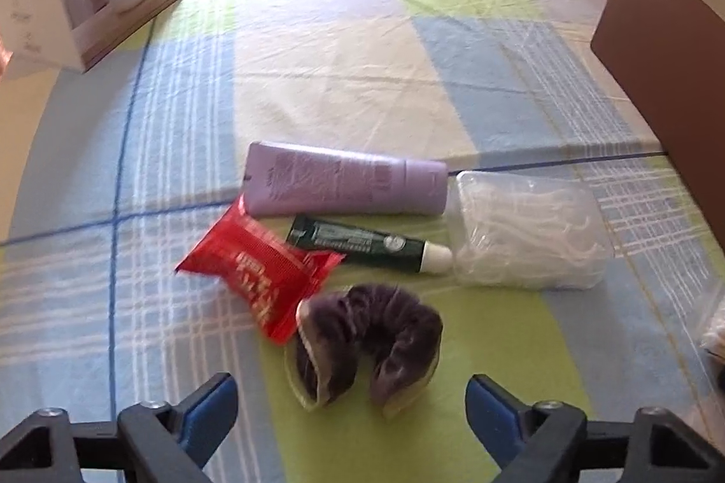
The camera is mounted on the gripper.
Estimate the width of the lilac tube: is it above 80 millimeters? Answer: No
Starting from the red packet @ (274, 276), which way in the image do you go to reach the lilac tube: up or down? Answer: up
